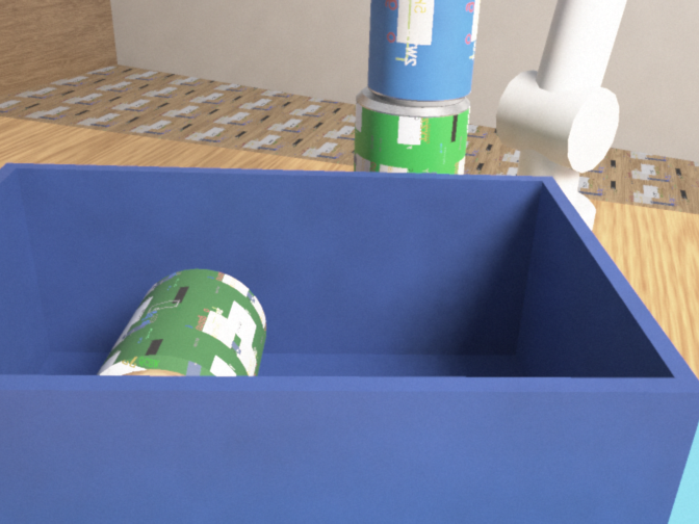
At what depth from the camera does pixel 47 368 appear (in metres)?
0.44

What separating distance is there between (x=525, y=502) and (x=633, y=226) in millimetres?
458

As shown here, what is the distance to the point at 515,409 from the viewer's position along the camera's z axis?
0.802 ft

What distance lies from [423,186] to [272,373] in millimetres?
142

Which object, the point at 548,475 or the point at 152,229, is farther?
the point at 152,229

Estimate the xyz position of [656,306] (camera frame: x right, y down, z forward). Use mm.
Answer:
(224, 32, 535)

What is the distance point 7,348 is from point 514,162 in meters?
2.54

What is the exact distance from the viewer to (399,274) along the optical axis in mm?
439

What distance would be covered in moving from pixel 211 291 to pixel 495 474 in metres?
0.18

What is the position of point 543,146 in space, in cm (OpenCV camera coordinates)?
(14.9, -8.9, 56.8)

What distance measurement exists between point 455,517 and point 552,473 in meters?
0.04

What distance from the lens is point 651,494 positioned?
264 millimetres

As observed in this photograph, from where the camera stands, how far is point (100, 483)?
255 mm

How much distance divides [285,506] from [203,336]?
0.320ft

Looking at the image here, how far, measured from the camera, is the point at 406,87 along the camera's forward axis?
44.6 cm

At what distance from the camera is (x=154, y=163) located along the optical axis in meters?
0.77

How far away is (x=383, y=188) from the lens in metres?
0.41

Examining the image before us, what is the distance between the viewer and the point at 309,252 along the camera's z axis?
43.1 centimetres

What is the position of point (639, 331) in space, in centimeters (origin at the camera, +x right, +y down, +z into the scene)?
(11.0, 2.6, 28.0)
